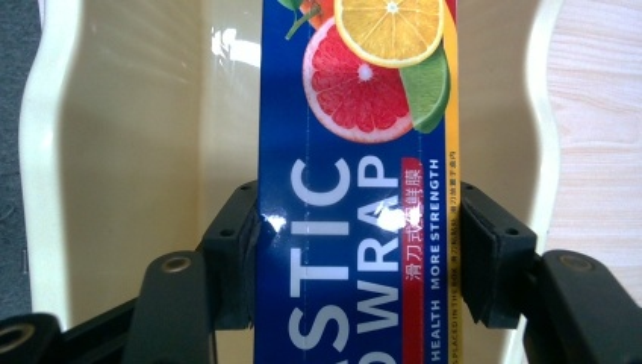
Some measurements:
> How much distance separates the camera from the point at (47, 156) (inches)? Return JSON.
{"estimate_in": 3.5}
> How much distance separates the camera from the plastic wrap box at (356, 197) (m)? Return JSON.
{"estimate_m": 0.083}
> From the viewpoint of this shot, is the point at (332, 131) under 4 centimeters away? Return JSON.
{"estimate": false}
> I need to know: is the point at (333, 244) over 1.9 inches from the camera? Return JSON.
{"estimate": true}
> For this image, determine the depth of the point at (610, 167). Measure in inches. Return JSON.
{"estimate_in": 11.8}
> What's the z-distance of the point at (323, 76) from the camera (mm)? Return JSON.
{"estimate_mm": 85}
